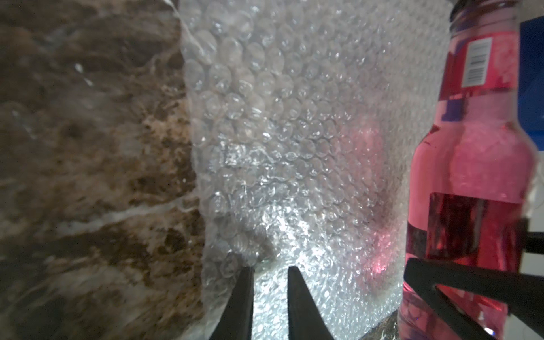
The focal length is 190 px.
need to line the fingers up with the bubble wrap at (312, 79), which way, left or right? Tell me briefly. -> I'm going with right.
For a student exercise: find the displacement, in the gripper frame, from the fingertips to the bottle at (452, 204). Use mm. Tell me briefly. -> 99 millimetres to the right, 26 millimetres up and 21 millimetres forward to get there.
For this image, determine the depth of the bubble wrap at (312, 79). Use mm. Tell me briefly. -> It's roughly 103 millimetres from the lens.
